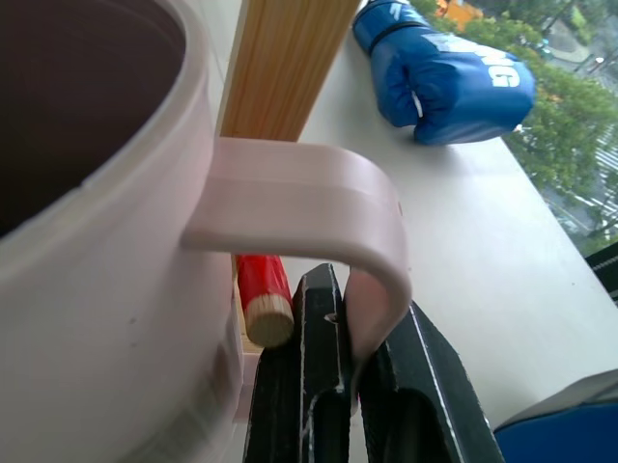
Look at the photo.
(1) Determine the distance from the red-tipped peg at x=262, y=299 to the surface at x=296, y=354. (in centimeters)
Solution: 1.2 cm.
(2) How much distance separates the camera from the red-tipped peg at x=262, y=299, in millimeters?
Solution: 72 mm.
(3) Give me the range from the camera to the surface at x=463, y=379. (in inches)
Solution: 2.4 in.
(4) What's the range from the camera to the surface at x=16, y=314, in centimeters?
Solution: 3.9 cm.
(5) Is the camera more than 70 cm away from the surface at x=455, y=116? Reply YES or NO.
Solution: NO.
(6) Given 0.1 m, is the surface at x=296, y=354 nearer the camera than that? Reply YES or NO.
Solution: YES.
